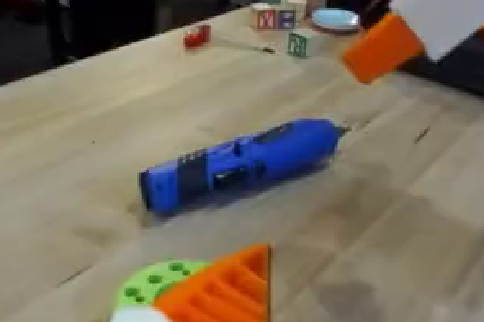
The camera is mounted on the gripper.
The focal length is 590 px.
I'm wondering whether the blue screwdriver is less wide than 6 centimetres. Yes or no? yes
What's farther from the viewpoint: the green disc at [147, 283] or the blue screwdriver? the blue screwdriver
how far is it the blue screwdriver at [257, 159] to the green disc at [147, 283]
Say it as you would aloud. seventeen centimetres
